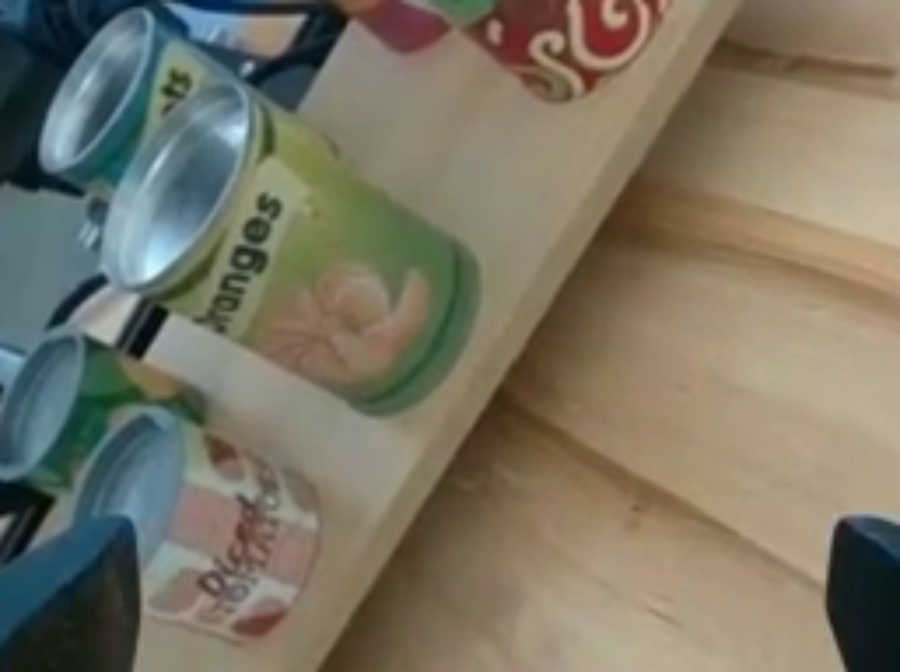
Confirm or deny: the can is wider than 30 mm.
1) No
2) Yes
2
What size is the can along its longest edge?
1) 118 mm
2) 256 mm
1
